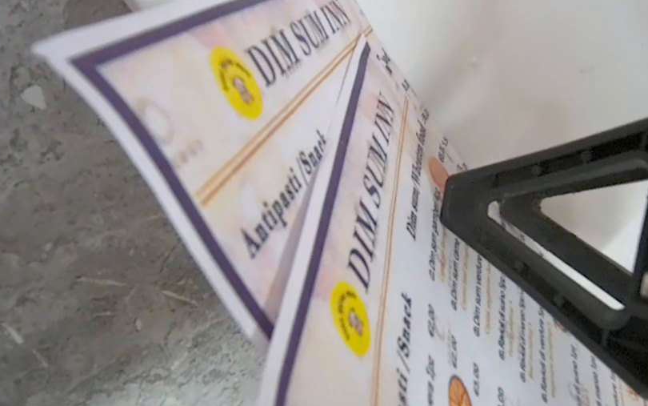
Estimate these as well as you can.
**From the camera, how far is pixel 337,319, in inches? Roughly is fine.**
Relative to the camera, pixel 337,319 sits at a depth of 4 in.

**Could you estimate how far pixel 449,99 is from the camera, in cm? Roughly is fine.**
The camera sees pixel 449,99 at a depth of 20 cm.

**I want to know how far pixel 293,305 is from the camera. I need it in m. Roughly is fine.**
From the viewpoint of this photo, pixel 293,305 is 0.09 m away.

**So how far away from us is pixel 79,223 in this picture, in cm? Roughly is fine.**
Pixel 79,223 sits 16 cm from the camera.

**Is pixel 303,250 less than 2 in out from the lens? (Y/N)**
N

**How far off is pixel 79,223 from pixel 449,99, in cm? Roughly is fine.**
Between pixel 449,99 and pixel 79,223, the distance is 13 cm.

